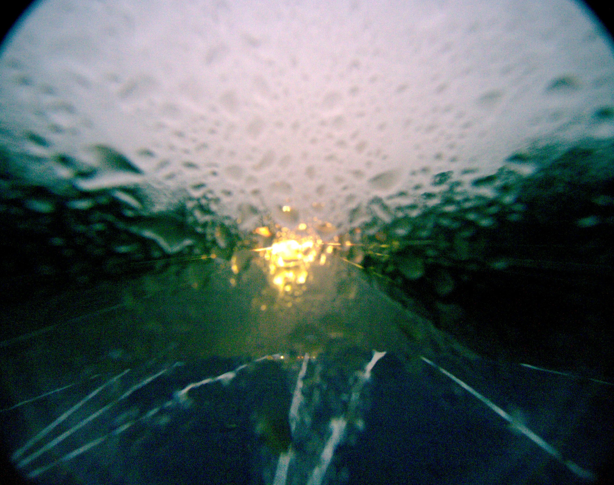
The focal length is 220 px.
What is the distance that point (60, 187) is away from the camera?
781 inches

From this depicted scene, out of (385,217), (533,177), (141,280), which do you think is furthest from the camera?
(385,217)

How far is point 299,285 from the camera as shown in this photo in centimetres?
710

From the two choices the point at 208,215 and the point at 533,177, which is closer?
the point at 533,177

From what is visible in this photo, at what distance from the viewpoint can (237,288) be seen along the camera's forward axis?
8246mm

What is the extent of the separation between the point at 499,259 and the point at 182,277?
1298 cm

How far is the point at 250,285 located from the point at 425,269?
6657 millimetres

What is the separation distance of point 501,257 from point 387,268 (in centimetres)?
620

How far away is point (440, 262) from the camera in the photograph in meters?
7.74

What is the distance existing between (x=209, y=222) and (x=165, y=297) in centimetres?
5499

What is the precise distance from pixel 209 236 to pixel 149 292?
1879 inches

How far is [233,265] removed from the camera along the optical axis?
17.8 meters

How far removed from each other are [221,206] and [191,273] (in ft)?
161

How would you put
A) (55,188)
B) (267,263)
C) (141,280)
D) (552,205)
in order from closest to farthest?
(141,280) → (267,263) → (55,188) → (552,205)

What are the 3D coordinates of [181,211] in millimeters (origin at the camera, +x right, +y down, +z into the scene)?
(-29543, -7824, 50260)

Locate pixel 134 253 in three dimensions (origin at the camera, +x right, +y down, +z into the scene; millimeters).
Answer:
(-28692, 1472, 35713)

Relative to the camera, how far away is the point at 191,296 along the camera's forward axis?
24.1 ft

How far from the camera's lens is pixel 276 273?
11.8 m

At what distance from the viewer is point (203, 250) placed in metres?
56.8

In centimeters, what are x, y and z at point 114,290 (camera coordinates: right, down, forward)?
(-796, 186, 884)

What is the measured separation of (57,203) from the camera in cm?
1884

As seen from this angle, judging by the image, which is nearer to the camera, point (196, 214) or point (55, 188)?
point (55, 188)

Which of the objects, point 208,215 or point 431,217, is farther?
point 208,215
